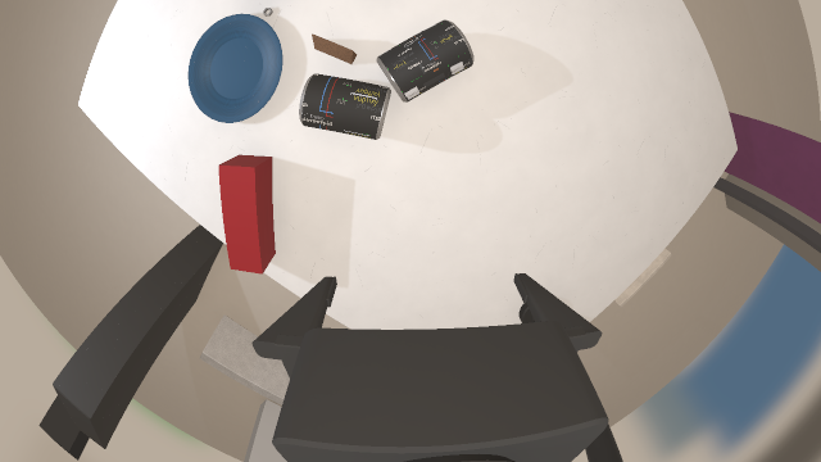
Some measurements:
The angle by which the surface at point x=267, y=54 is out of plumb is 69 deg.
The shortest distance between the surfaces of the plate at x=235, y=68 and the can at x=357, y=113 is 2.1 in.
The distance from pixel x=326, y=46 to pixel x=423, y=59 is 5.5 in.
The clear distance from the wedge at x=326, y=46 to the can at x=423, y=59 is 1.3 in.
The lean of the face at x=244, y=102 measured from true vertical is 69 deg.
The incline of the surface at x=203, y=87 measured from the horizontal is 21 deg.
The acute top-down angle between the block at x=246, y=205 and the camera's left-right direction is 82 deg.
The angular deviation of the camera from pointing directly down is 26 deg.
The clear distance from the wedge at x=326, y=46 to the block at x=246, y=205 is 7.0 in.
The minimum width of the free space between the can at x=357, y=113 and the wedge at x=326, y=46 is 1.2 in.
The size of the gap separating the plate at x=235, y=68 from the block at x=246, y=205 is 2.2 in.
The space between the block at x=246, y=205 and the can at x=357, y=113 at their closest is 3.4 in.
